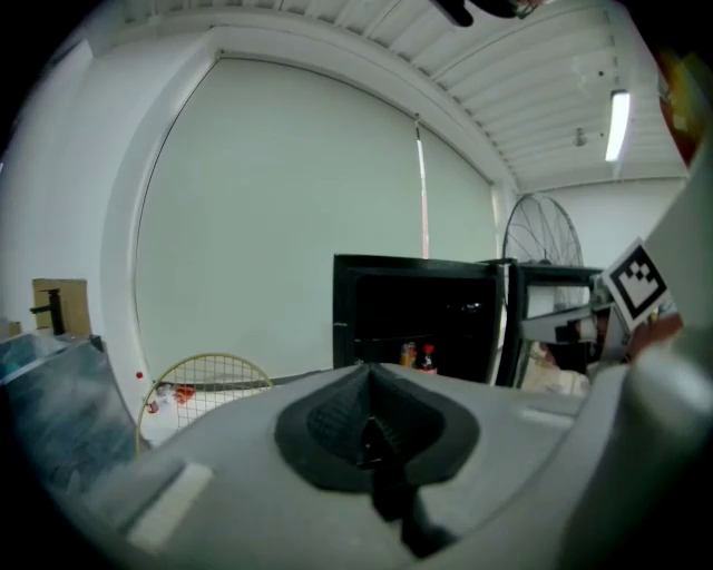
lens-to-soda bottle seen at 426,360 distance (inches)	16.8
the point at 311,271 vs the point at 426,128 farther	point at 426,128
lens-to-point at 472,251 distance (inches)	64.3
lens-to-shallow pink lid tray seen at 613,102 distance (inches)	shallow pink lid tray not found
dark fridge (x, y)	412,266
